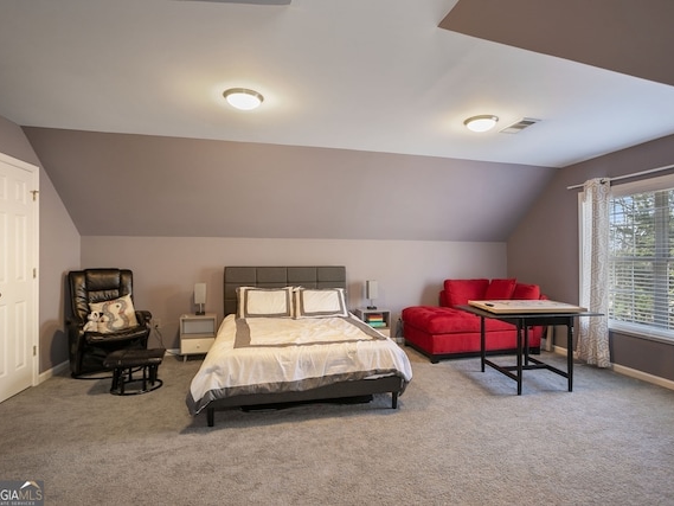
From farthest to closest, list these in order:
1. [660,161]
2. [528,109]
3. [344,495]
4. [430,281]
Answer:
[430,281], [660,161], [528,109], [344,495]

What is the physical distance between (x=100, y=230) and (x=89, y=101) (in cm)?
226

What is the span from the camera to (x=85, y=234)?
4747 mm

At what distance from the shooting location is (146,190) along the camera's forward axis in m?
4.38

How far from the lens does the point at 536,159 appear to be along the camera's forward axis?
4.58 m

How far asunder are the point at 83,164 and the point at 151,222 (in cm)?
99

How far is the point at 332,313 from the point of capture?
4574 millimetres

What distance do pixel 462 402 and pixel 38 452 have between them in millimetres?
3222

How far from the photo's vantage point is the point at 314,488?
2.07 meters

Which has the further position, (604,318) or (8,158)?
(604,318)

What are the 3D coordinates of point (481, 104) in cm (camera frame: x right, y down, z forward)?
(118, -120, 292)

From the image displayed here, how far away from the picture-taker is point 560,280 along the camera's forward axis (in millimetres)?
4920

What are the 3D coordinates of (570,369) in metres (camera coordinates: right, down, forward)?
(2.28, 1.13, 3.47)

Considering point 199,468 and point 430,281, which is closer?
point 199,468

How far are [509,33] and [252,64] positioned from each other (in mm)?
1525

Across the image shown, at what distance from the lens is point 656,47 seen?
181cm

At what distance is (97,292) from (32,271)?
2.64 feet

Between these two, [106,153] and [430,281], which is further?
[430,281]

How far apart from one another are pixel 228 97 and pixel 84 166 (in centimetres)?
233

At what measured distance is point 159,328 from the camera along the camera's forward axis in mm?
4882

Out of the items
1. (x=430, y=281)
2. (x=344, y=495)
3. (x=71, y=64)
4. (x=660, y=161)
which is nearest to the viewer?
(x=344, y=495)

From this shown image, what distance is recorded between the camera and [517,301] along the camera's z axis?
4.00 meters

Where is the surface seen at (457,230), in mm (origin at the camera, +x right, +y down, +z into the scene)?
(1907, -353, 5654)
